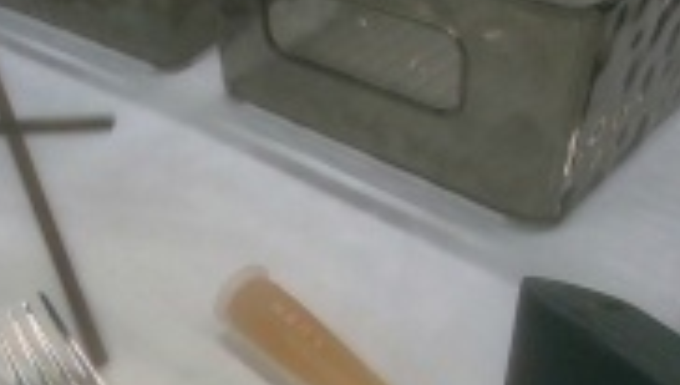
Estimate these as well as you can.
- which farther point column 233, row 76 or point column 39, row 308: point column 233, row 76
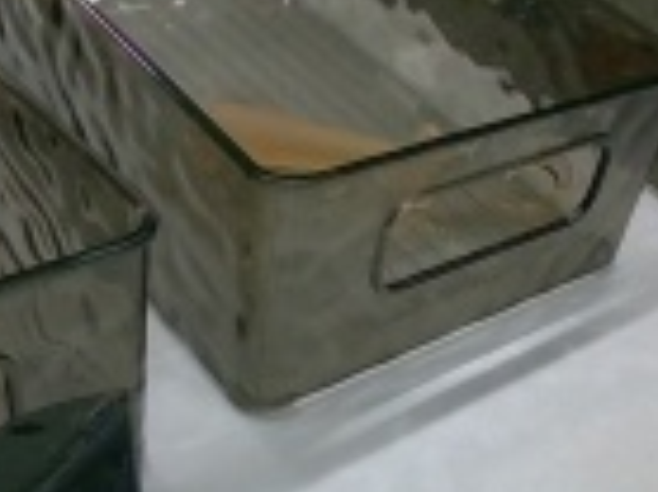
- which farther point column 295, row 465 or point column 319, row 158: point column 319, row 158
